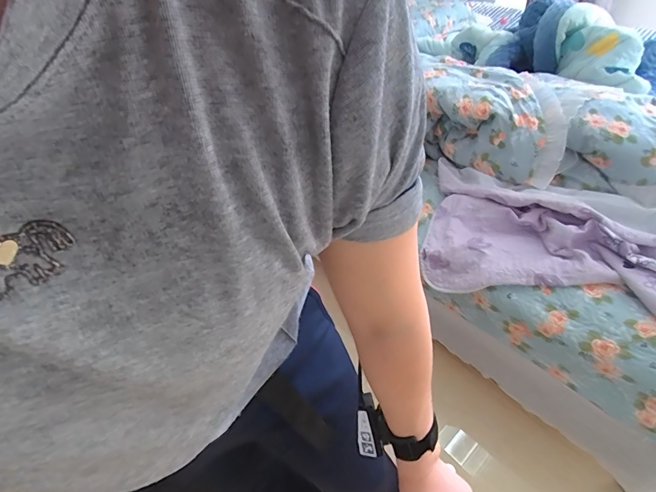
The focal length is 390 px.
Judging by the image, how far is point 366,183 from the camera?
0.673 feet

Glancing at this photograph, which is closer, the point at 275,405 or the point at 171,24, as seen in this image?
the point at 171,24

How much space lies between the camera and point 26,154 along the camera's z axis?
6.35 inches

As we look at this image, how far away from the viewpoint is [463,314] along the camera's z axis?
1.016m

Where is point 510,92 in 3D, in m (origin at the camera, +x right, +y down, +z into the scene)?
(0.491, -0.412, 0.997)

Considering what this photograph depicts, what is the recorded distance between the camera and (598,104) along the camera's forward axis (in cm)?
86.5

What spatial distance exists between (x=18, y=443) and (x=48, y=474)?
0.138 ft

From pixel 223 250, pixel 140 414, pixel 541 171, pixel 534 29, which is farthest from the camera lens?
pixel 534 29

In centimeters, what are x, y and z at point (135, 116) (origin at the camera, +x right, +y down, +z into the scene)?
(-7.5, -5.1, 16.2)

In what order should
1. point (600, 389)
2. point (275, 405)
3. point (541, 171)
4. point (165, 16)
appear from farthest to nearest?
point (541, 171), point (600, 389), point (275, 405), point (165, 16)

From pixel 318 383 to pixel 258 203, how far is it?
0.368 meters

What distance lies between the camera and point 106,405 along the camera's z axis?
0.224 meters

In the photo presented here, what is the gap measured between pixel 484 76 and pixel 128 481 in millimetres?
1177

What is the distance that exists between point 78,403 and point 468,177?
3.373 ft

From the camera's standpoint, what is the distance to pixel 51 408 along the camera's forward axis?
0.683 ft

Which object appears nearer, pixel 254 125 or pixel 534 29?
pixel 254 125

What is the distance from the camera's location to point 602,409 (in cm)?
78.0

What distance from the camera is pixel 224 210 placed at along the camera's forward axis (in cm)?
18.8

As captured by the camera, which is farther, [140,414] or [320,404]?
[320,404]

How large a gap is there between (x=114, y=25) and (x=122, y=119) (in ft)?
0.108

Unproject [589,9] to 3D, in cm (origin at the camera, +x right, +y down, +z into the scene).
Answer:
(81.5, -73.4, 112.7)

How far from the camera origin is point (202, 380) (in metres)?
0.238

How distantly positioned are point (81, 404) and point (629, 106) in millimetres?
1129
